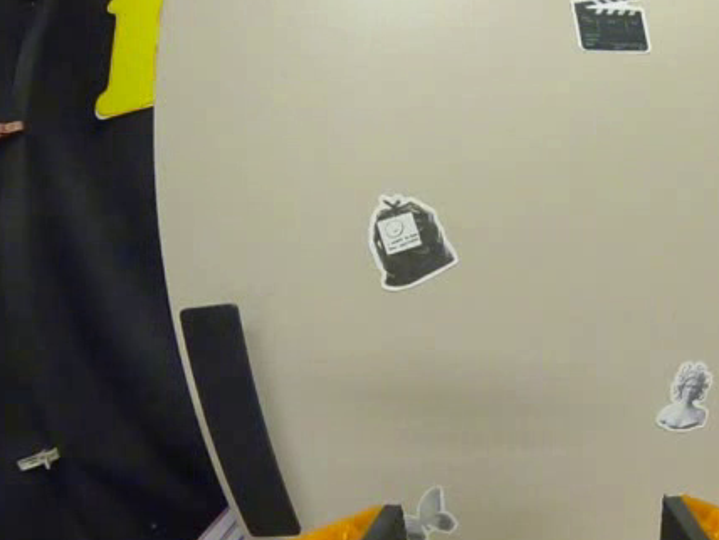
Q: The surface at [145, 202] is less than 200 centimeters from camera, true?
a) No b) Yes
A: b
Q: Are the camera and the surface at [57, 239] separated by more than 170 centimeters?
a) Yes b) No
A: b
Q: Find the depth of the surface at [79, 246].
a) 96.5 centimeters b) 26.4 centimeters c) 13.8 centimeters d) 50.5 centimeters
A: a
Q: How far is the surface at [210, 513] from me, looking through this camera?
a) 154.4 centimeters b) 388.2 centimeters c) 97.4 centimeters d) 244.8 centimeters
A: c
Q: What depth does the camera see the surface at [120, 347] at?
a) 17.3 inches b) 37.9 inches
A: b
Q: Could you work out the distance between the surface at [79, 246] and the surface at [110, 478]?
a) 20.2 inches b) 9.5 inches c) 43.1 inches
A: a
